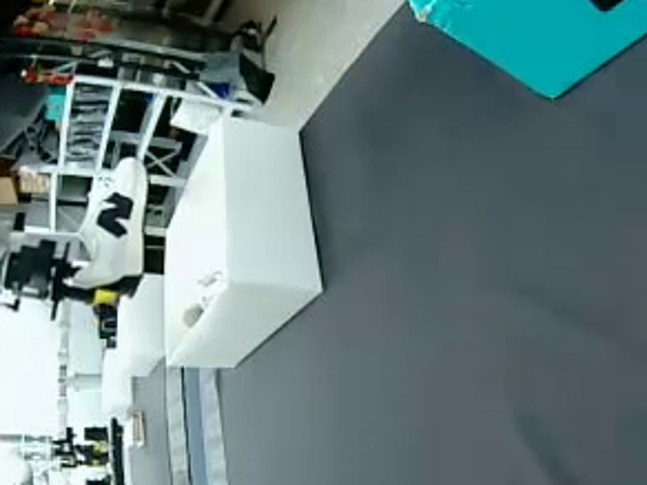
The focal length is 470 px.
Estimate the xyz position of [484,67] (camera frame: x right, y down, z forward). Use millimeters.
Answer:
(162, -190, 444)

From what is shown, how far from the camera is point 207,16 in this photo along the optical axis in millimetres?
5049

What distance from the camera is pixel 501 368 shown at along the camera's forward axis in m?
0.367

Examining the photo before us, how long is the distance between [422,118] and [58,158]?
13.135 ft

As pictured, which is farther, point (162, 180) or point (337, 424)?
point (162, 180)

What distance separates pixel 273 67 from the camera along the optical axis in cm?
331.6

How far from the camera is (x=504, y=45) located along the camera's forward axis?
312mm

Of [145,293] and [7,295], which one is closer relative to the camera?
[7,295]

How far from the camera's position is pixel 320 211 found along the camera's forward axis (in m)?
0.690

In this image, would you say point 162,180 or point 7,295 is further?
point 162,180

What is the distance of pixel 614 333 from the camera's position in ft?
0.930

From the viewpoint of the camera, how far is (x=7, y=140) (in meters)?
3.017

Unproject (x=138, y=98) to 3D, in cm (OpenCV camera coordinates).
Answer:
(-168.7, -141.9, 398.6)

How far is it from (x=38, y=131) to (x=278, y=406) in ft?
11.842

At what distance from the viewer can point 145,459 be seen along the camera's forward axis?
71.65 inches

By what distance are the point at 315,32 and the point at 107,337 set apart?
2.891 meters

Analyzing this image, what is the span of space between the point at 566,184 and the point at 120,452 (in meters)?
3.910

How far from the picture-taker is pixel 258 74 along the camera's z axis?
333.6 centimetres

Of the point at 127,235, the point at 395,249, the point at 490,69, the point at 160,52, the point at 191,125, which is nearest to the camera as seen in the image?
the point at 490,69

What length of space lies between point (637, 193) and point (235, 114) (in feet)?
11.833

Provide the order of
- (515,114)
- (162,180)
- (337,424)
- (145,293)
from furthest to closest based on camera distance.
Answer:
(162,180) > (145,293) > (337,424) > (515,114)

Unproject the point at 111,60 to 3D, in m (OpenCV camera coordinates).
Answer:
(-1.463, -1.369, 2.909)

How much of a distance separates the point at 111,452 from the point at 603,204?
3.940m
